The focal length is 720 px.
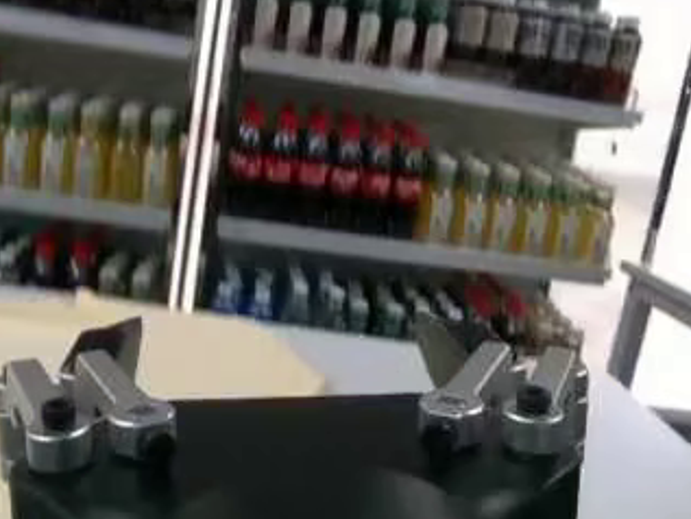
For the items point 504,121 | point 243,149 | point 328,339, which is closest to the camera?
point 328,339

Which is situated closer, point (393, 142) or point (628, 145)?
point (393, 142)

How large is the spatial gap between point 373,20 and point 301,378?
107.1 cm

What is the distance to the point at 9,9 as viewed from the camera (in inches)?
53.68

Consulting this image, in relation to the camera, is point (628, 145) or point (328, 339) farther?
point (628, 145)

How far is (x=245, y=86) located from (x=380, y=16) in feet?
1.273

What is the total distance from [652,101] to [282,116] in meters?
1.179

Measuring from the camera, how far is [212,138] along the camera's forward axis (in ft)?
4.589

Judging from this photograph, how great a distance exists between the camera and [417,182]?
1.578 metres

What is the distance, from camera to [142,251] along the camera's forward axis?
1.683 m

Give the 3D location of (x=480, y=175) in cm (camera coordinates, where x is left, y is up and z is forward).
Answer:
(-28.9, 18.3, 158.1)

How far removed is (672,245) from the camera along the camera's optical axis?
92.05 inches

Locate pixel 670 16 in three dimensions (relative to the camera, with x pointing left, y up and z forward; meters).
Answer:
(-0.918, 0.690, 2.075)

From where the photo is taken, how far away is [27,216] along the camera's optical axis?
1.692 metres

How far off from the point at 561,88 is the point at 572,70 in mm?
43

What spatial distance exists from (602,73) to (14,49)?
1.370 meters

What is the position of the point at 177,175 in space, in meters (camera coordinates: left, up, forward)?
(0.333, 0.166, 1.404)

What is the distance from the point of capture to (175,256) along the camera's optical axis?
56.38 inches

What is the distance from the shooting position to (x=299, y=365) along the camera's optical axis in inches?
25.60

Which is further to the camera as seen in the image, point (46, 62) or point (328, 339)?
point (46, 62)

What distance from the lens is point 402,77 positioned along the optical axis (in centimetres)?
150.0

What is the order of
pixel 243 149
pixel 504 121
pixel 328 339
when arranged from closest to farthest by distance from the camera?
pixel 328 339, pixel 243 149, pixel 504 121

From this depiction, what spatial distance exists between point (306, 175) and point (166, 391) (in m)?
1.036
